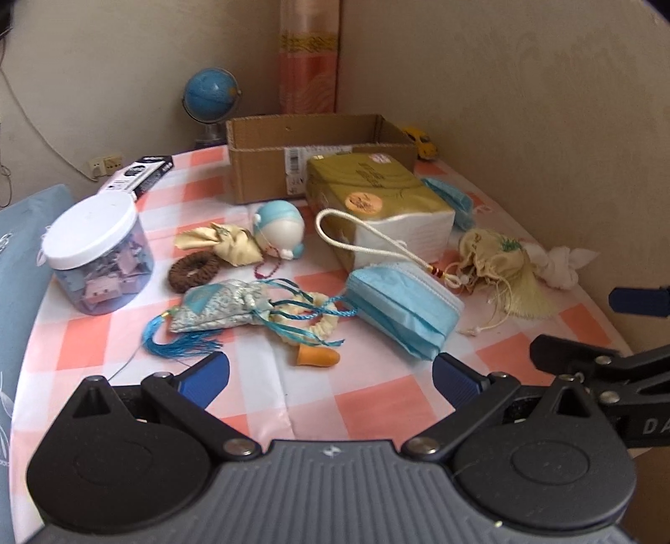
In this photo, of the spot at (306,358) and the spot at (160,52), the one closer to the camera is the spot at (306,358).
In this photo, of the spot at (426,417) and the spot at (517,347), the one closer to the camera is the spot at (426,417).
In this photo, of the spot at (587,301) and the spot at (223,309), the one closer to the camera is the spot at (223,309).
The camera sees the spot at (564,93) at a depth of 23.5 centimeters.
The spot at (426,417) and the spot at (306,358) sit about 8.6 centimeters from each other.
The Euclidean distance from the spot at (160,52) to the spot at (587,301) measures 143.0 centimeters.
